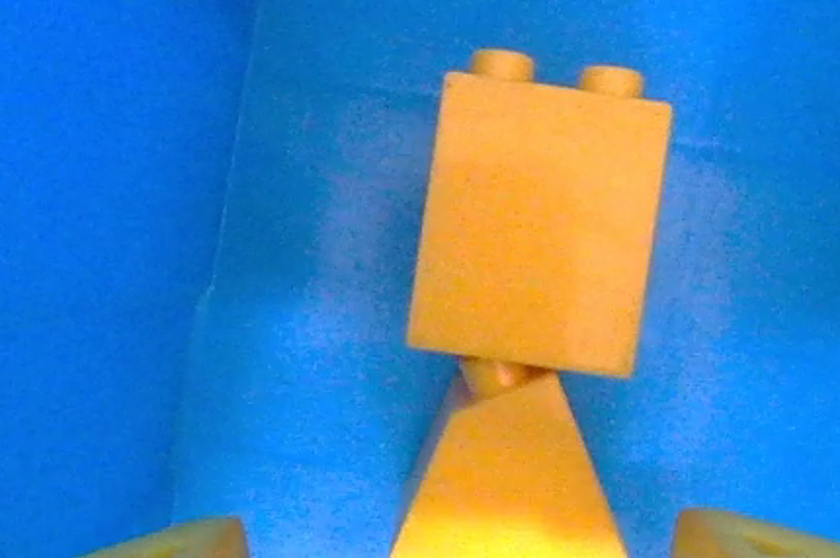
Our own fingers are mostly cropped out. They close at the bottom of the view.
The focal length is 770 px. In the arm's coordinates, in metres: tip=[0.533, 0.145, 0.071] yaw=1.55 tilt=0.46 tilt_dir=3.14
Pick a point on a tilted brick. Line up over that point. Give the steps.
Tilted brick: pixel (506, 516)
Where the gripper would land: (462, 521)
Gap right in the picture ~ 0.006 m
Gap up in the picture ~ 0.000 m
Picture right, in the arm's axes = (cos(yaw), sin(yaw)) = (cos(1.55), sin(1.55)) = (0.021, 1.000)
Picture up, in the arm's axes = (-sin(yaw), cos(yaw)) = (-1.000, 0.021)
Move = gap right * picture right + gap up * picture up = 0.006 * (0.021, 1.000) + 0.000 * (-1.000, 0.021) = (0.000, 0.006) m
New position = tip + move = (0.533, 0.145) + (0.000, 0.006) = (0.533, 0.151) m
Distance to move = sqrt(0.000**2 + 0.006**2) = 0.006 m
Lined up to begin with (within 0.02 m)? 0.006 < 0.02, so yes
